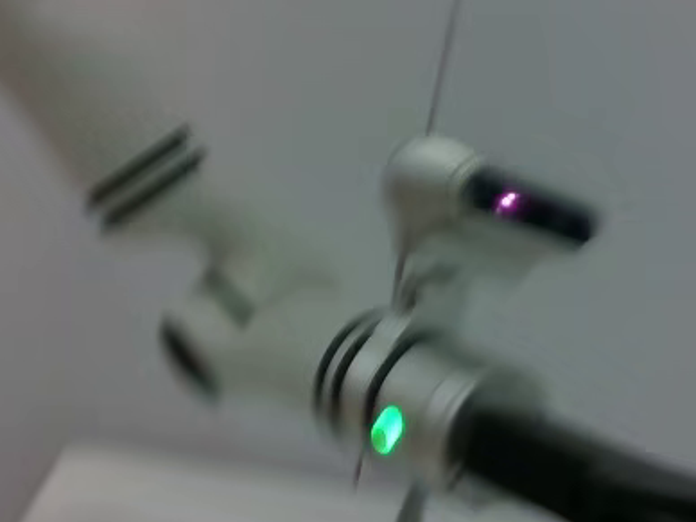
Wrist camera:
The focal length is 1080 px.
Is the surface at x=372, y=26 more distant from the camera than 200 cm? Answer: no
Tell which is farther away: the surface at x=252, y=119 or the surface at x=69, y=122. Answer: surface at x=252, y=119
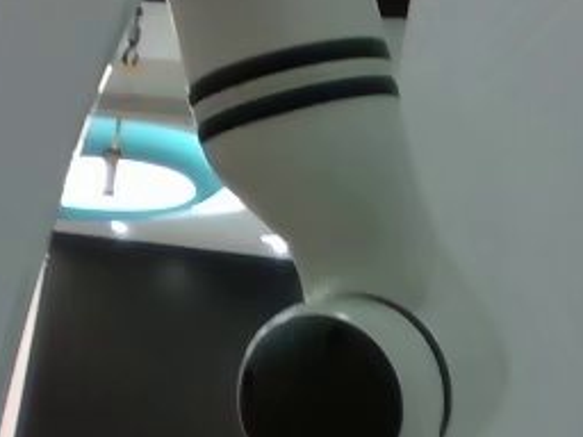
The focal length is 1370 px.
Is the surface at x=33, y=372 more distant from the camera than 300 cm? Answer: yes
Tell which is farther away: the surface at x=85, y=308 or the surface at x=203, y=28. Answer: surface at x=85, y=308
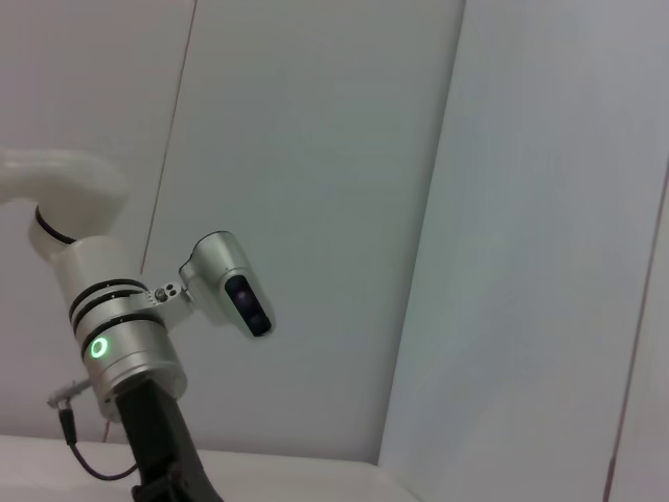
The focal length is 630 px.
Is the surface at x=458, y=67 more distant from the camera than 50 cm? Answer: yes
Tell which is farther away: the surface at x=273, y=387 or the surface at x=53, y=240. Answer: surface at x=273, y=387
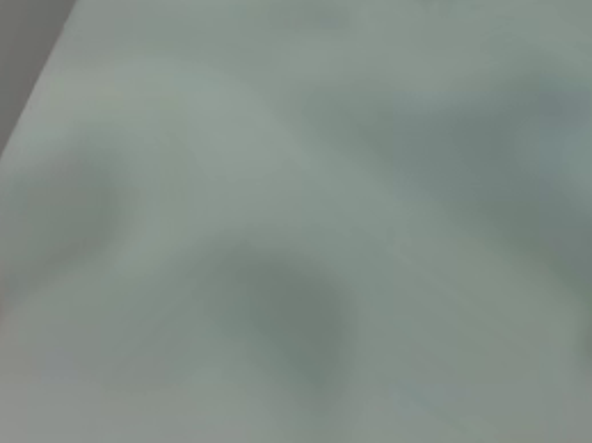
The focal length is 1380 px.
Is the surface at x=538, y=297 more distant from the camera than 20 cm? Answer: yes
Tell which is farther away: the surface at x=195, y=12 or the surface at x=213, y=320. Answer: surface at x=195, y=12
